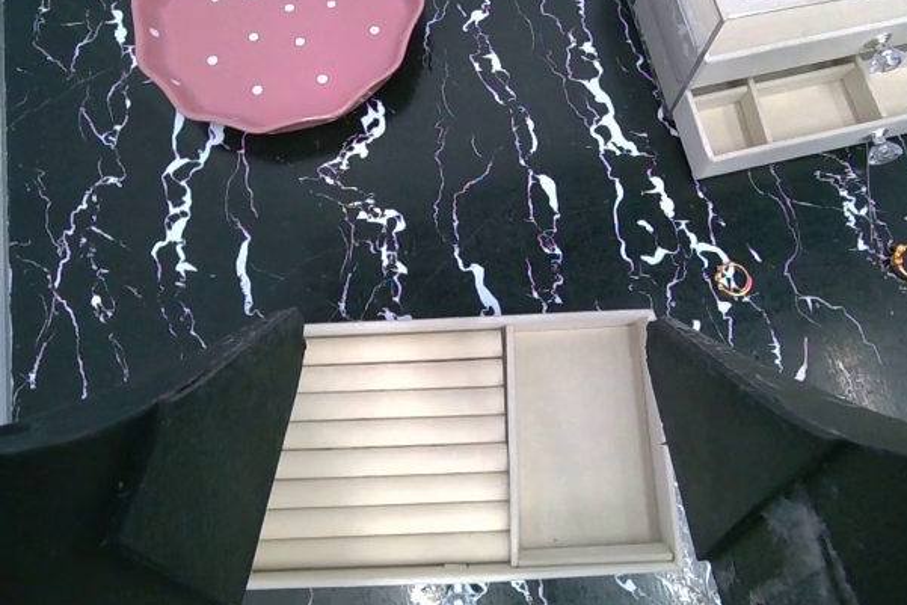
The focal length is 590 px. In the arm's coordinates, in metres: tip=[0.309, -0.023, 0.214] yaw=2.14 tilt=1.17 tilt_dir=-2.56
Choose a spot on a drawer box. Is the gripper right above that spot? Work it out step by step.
Drawer box: at (461, 450)
Where the gripper would land: (490, 390)
Gap right in the image ≈ -0.016 m
Gap up in the image ≈ -0.032 m
Image right, in the arm's axes = (cos(yaw), sin(yaw)) = (cos(2.14), sin(2.14)) = (-0.539, 0.842)
Image up, in the arm's axes = (-sin(yaw), cos(yaw)) = (-0.842, -0.539)
Move = gap right × image right + gap up × image up = -0.016 × (-0.539, 0.842) + (-0.032) × (-0.842, -0.539) = (0.036, 0.004) m
Target = tip + move = (0.309, -0.023) + (0.036, 0.004) = (0.345, -0.019) m
Distance to move = √(0.036² + 0.004²) = 0.036 m
Lined up (within 0.02 m)? 0.036 ≥ 0.02, so no
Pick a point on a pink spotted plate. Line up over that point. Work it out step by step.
Pink spotted plate: at (279, 2)
Where the gripper would land: (490, 390)
Gap right in the image ≈ -0.149 m
Gap up in the image ≈ 0.263 m
Image right, in the arm's axes = (cos(yaw), sin(yaw)) = (cos(2.14), sin(2.14)) = (-0.539, 0.842)
Image up, in the arm's axes = (-sin(yaw), cos(yaw)) = (-0.842, -0.539)
Move = gap right × image right + gap up × image up = -0.149 × (-0.539, 0.842) + 0.263 × (-0.842, -0.539) = (-0.141, -0.267) m
Target = tip + move = (0.309, -0.023) + (-0.141, -0.267) = (0.168, -0.290) m
Distance to move = √((-0.141)² + (-0.267)²) = 0.302 m
Already lined up (within 0.02 m)? 0.302 ≥ 0.02, so no
